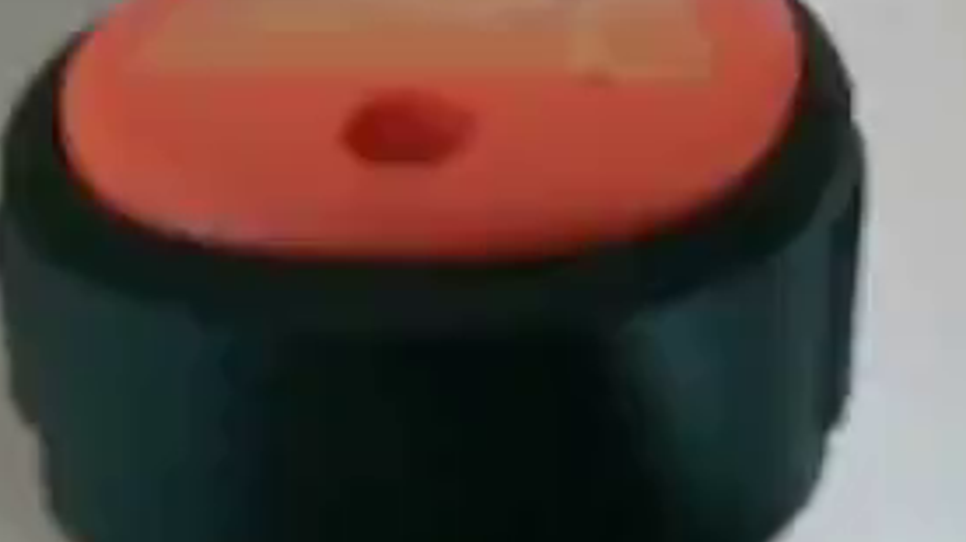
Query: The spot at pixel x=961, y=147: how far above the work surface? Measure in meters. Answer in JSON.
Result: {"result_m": 0.000}
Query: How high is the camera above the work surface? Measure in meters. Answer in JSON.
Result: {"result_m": 0.256}
